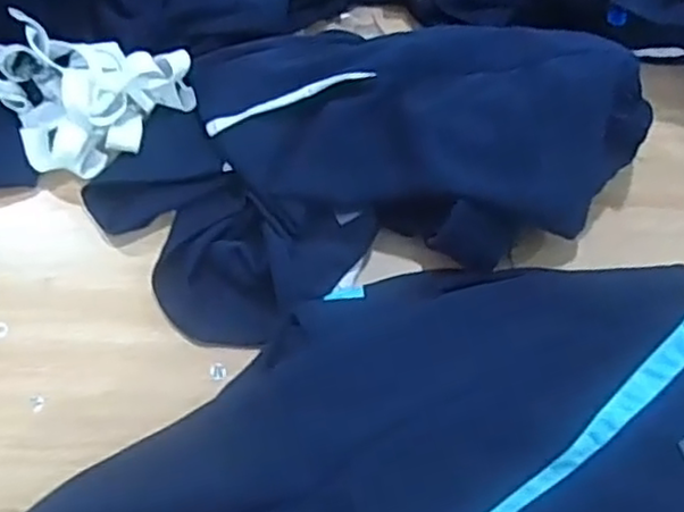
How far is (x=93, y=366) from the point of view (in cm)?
49.8

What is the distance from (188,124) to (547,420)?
33.4 centimetres

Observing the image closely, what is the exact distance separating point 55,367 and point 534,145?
0.350 metres

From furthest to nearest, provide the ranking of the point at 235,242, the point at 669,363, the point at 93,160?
the point at 93,160
the point at 235,242
the point at 669,363

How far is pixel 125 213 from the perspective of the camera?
0.545 metres

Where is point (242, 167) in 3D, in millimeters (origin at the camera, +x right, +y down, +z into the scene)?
(-71, -64, 527)

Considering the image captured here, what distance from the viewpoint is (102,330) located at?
1.666ft

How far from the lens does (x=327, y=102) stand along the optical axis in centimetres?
51.9

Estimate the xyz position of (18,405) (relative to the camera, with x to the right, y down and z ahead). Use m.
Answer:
(-0.208, 0.096, 0.485)

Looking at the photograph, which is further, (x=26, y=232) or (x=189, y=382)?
(x=26, y=232)

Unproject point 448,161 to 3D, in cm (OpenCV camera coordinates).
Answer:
(7.2, -6.4, 50.0)

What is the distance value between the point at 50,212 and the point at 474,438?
13.55 inches

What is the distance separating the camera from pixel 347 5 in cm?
63.5

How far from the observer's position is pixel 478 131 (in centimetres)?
49.6

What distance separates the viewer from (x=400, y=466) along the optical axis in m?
0.427

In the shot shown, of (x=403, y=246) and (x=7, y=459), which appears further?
(x=403, y=246)

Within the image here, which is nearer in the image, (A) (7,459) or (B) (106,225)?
(A) (7,459)

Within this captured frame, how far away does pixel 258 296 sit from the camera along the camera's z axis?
1.632 feet

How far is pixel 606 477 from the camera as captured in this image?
43.3 cm

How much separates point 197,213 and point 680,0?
0.379 meters

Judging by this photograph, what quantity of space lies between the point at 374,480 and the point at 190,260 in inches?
7.70

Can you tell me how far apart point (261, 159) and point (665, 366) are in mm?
296

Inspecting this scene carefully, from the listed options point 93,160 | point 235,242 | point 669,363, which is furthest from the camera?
point 93,160
